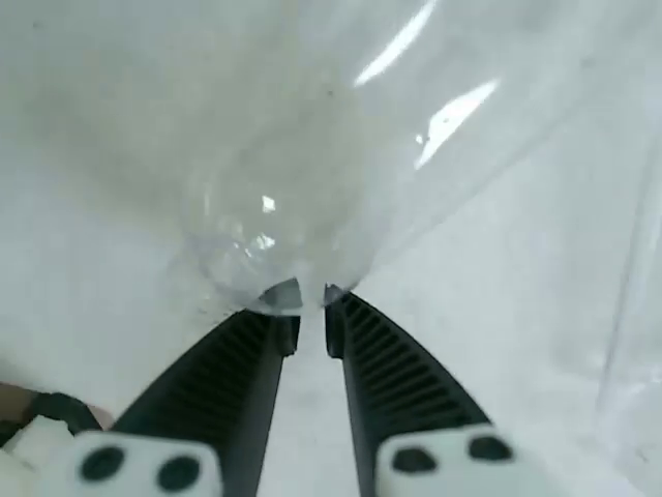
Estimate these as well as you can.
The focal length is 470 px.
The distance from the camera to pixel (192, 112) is 4.4 inches.
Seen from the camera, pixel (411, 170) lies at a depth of 4.5 inches.
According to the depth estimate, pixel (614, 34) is 3.9 inches from the camera.
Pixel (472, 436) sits 3.1 inches from the camera.
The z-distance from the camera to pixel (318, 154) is 4.6 inches.
